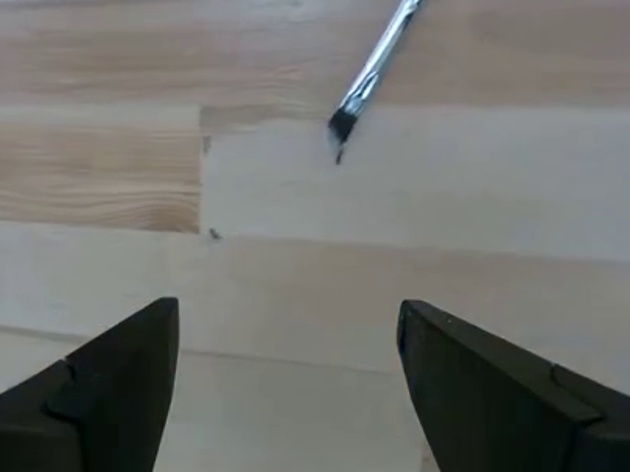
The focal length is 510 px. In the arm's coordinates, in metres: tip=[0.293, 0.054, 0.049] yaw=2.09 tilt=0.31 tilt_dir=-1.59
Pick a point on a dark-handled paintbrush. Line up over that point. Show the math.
Dark-handled paintbrush: pixel (344, 119)
Going straight down, the gripper lands at: (326, 253)
Offset right in the picture ≈ 0.004 m
Offset up in the picture ≈ 0.044 m
Picture right, in the arm's axes = (cos(yaw), sin(yaw)) = (cos(2.09), sin(2.09)) = (-0.496, 0.868)
Picture up, in the arm's axes = (-sin(yaw), cos(yaw)) = (-0.868, -0.496)
Move = offset right × picture right + offset up × picture up = 0.004 × (-0.496, 0.868) + 0.044 × (-0.868, -0.496) = (-0.040, -0.018) m
Target = tip + move = (0.293, 0.054) + (-0.040, -0.018) = (0.253, 0.036) m
Length of the move = √((-0.040)² + (-0.018)²) = 0.044 m
Lined up already (within 0.02 m)? 0.044 ≥ 0.02, so no
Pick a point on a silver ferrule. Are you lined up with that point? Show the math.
Silver ferrule: pixel (364, 83)
Going straight down, the gripper lands at: (326, 253)
Offset right in the picture ≈ 0.009 m
Offset up in the picture ≈ 0.055 m
Picture right, in the arm's axes = (cos(yaw), sin(yaw)) = (cos(2.09), sin(2.09)) = (-0.496, 0.868)
Picture up, in the arm's axes = (-sin(yaw), cos(yaw)) = (-0.868, -0.496)
Move = offset right × picture right + offset up × picture up = 0.009 × (-0.496, 0.868) + 0.055 × (-0.868, -0.496) = (-0.052, -0.019) m
Target = tip + move = (0.293, 0.054) + (-0.052, -0.019) = (0.241, 0.035) m
Length of the move = √((-0.052)² + (-0.019)²) = 0.055 m
Lined up (within 0.02 m)? 0.055 ≥ 0.02, so no
